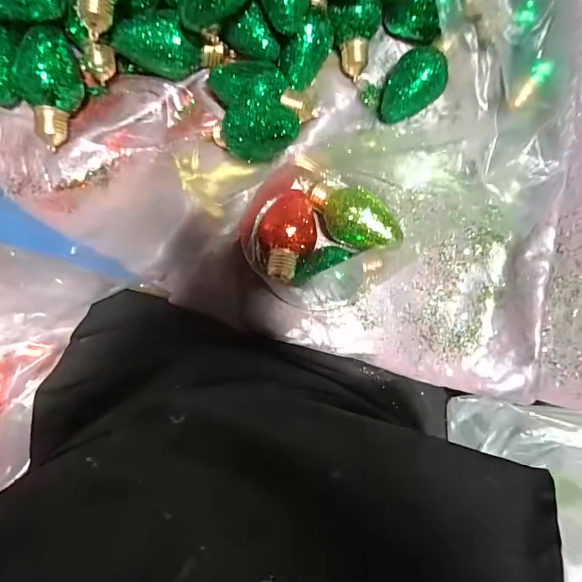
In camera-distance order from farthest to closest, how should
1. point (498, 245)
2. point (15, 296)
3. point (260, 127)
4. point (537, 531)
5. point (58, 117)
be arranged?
1. point (15, 296)
2. point (498, 245)
3. point (58, 117)
4. point (260, 127)
5. point (537, 531)

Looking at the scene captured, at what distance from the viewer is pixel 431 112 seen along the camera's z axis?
1.382 feet

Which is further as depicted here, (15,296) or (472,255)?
(15,296)

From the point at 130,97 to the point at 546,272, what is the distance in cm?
43.4

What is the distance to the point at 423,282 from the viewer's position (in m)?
0.404

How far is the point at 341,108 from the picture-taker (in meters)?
0.392

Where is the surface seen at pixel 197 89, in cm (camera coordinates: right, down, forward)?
(-9.1, -19.6, 38.5)

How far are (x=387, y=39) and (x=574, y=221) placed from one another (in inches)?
11.04

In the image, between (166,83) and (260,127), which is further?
(166,83)

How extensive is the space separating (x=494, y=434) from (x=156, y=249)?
0.411m

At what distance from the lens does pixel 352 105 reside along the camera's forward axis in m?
0.397

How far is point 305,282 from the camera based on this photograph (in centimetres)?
37.9

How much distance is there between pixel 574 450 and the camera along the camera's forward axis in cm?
39.9

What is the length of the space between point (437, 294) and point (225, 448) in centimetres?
28.8

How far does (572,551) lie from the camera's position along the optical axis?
36.2cm

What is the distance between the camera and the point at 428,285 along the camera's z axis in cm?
40.4

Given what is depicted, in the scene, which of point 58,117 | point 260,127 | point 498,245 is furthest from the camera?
point 498,245

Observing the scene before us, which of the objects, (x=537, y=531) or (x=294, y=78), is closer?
(x=537, y=531)

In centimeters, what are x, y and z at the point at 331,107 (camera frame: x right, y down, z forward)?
(3.9, -18.0, 38.8)

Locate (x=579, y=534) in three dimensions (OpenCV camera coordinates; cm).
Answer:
(26.5, 22.4, 36.5)

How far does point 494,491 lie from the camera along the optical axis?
18.4 centimetres

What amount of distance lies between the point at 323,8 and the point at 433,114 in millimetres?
152

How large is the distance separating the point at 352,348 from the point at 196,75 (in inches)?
11.99
